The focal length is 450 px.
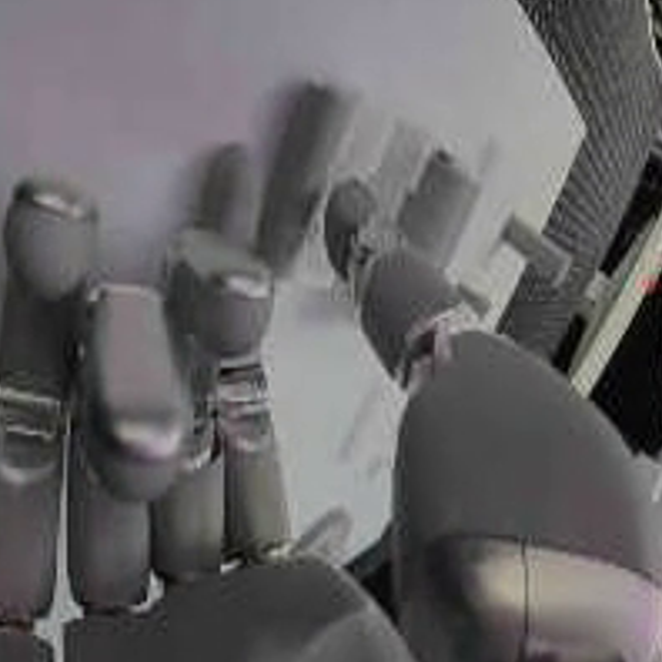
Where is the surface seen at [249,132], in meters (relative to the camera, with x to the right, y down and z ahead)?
(-0.023, -0.046, 0.123)

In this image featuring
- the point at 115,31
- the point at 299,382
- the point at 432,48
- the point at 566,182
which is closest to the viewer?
the point at 115,31

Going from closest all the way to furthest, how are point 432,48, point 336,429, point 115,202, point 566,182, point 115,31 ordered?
point 115,31, point 115,202, point 432,48, point 336,429, point 566,182

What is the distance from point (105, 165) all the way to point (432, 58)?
0.407 feet

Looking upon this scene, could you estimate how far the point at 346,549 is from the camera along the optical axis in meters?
0.394

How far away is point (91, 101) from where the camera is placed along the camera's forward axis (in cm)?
8.9

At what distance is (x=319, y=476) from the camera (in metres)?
0.274

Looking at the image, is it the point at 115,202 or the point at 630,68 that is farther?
the point at 630,68

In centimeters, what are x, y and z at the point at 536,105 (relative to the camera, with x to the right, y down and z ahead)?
(12.3, -10.4, 23.9)

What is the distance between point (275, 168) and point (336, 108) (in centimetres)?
2.4

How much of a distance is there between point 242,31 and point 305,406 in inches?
5.81

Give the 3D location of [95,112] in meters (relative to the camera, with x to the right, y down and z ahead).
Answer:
(-0.054, -0.041, 0.091)

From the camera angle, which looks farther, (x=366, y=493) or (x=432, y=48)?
(x=366, y=493)

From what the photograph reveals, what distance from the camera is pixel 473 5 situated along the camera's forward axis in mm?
161

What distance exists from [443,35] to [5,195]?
15.5 centimetres

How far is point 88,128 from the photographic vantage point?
91 millimetres

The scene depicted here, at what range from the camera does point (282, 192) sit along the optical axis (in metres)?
0.138

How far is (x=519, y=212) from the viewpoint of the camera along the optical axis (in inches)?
11.35

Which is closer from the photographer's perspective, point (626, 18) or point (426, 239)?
point (426, 239)

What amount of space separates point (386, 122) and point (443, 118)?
0.129ft

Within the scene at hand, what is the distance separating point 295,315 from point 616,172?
486 mm

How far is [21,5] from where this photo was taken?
0.068 meters

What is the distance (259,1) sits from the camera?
4.11 inches
